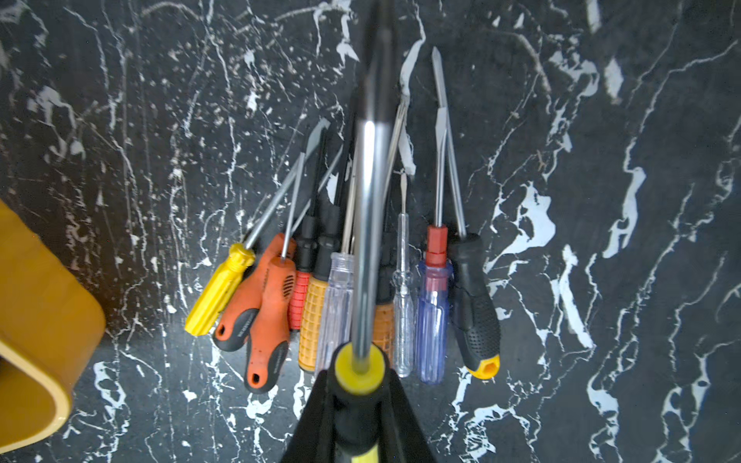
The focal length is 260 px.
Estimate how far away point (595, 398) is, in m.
0.190
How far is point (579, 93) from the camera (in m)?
0.145
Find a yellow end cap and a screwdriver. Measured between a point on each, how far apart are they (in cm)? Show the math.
Yellow end cap: at (487, 370), depth ≈ 16.2 cm
Screwdriver: at (477, 330), depth ≈ 15.5 cm
Gap across the image ≈ 2.7 cm
Depth gap = 16.2 - 15.5 = 0.7 cm
Total distance = √(gap across the image² + depth gap²) = √(2.7² + 0.7²) = 2.8 cm
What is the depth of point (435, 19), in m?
0.142
